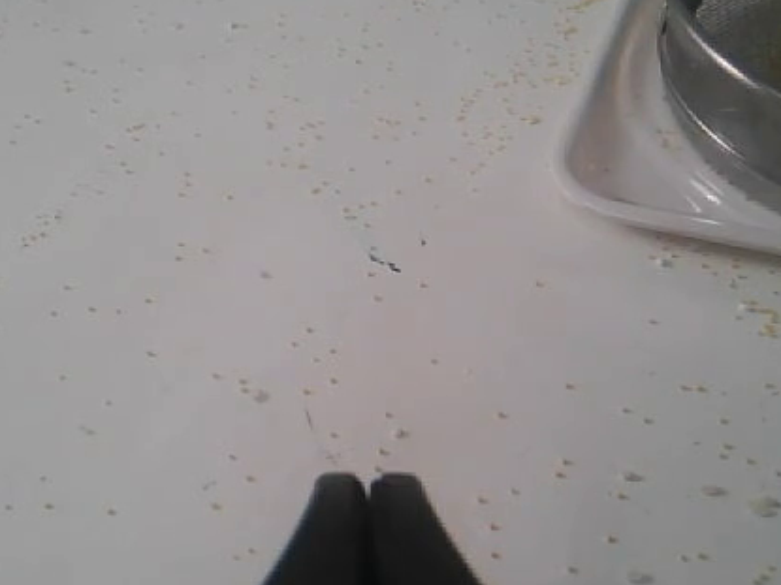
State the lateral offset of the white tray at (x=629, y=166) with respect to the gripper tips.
10.1 centimeters right
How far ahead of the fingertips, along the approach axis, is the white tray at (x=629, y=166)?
23.8 centimeters
